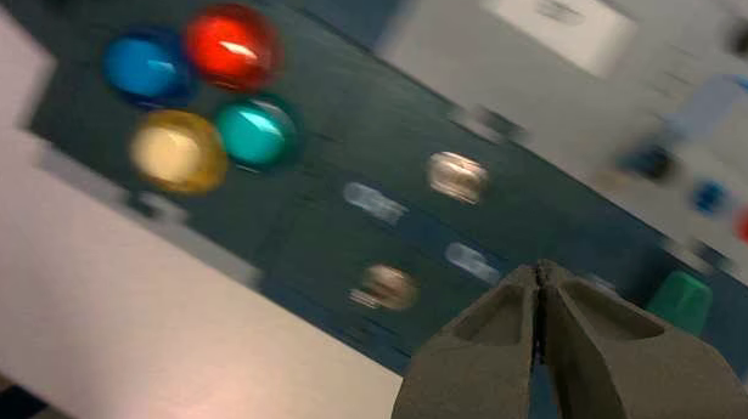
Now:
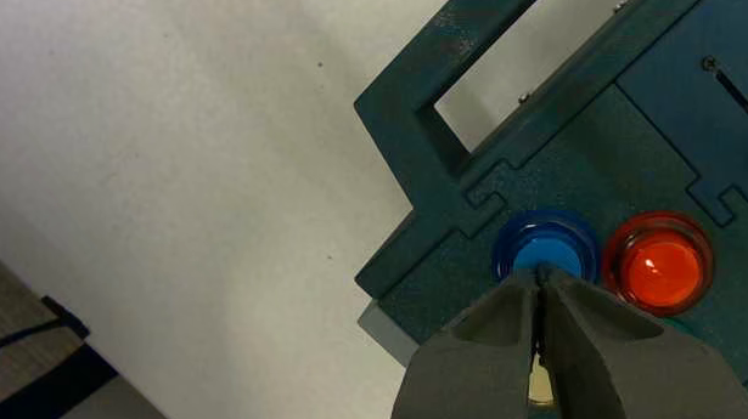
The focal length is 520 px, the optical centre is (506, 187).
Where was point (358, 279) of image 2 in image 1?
[33, 129]
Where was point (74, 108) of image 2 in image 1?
out of view
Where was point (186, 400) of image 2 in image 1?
[32, 352]
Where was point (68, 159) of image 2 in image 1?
out of view
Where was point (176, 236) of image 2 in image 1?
out of view
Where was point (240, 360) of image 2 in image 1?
[66, 299]
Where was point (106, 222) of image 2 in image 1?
out of view
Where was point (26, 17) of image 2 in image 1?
out of view
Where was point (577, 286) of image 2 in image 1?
on the gripper
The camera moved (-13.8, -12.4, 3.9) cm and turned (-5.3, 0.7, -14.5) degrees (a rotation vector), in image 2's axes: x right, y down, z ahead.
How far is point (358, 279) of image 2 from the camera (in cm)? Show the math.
Match in image 1: (33, 129)
Lens distortion: small
Corrected for the turn = (33, 129) rotated by (5.3, -0.7, 14.5) degrees = (46, -43)
Shift in y = -43 − 279 = -322 px
Pixels from centre = -43 − 187 = -230 px
Depth = (focal length × move down − pixels from centre × move ahead) / shift = (520 × (-12.4) − (-230) × 3.9) / (-322) = (-6448 − (-897)) / (-322) = -5551 / (-322) = 17.2 cm
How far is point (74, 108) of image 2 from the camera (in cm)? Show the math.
Match in image 1: out of view, so can't triangulate
Depth ≈ 25.3 cm
